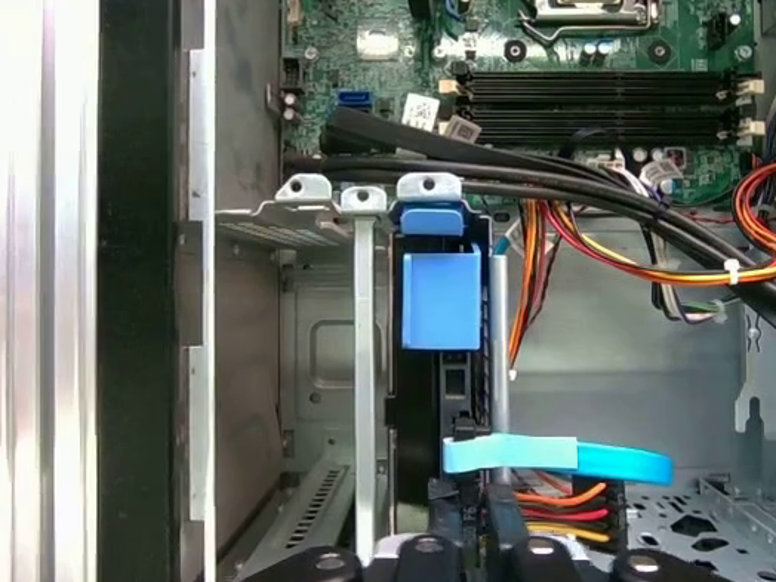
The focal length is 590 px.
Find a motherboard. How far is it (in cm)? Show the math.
Pixel: (526, 28)
Opposite edges: (283, 59), (754, 59)
Size in pixels = 754 - 283 = 471 px
True size ≈ 24.2 cm
Depth = focal length * true size / size in pixels = 590 * 24.2 / 471 = 30.3 cm
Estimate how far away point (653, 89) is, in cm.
29.6
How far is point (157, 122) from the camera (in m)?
0.143
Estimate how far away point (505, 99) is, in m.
0.294
